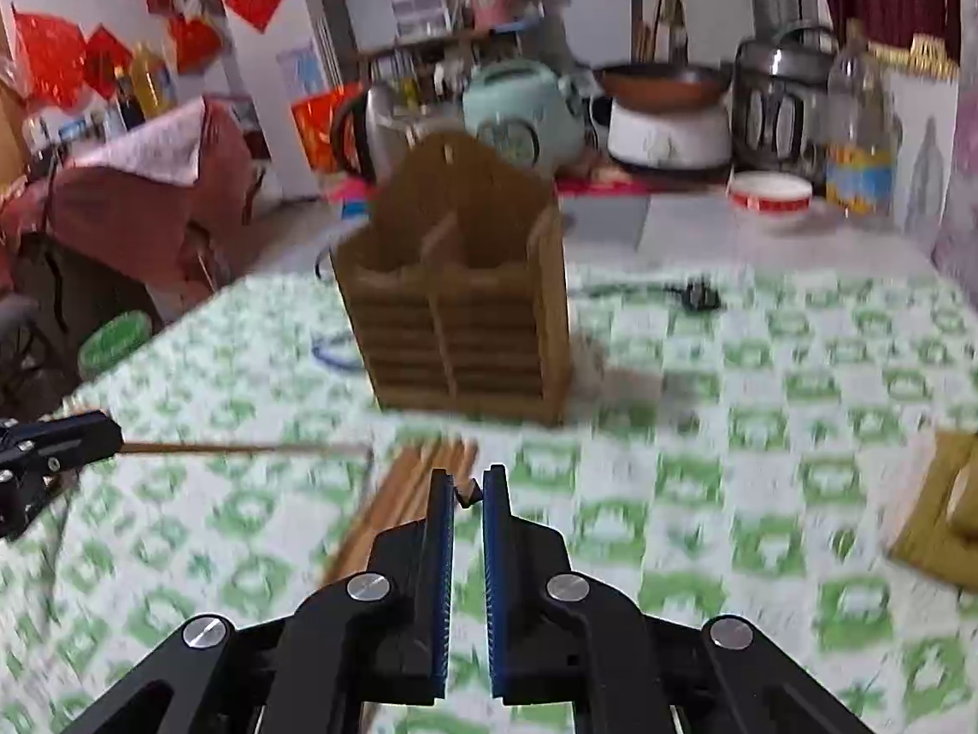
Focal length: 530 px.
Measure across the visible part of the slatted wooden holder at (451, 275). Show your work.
Real size ≈ 19.7 cm
Edge pixels: (440, 134), (458, 411)
Size in pixels = √((458 - 440)² + (411 - 134)²) = 278 px
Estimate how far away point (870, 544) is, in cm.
21.2
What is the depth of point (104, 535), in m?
0.311
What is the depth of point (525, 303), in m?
0.319
